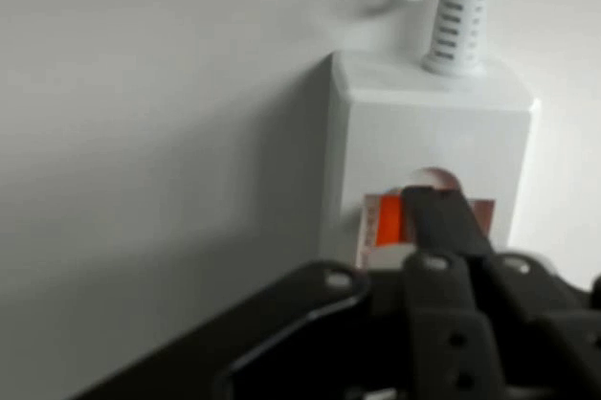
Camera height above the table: 19.3cm
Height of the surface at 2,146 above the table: 0.0cm
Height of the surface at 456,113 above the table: 3.9cm
